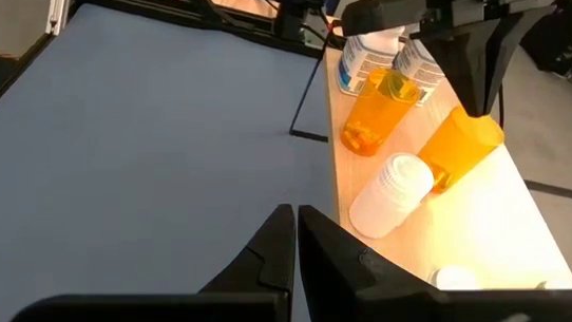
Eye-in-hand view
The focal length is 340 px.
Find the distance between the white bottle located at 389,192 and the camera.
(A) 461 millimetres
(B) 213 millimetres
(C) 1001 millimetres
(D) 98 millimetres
B
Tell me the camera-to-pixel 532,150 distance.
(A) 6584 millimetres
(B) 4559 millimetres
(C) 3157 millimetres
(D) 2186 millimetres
D
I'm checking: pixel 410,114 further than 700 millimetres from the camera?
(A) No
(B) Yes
A
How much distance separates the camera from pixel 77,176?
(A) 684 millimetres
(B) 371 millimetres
B
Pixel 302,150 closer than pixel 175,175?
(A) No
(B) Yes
A
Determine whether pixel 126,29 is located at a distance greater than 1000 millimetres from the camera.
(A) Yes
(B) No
B
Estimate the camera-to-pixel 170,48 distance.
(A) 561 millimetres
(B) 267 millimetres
A
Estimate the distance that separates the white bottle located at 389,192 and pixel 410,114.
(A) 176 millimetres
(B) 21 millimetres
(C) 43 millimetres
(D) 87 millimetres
A
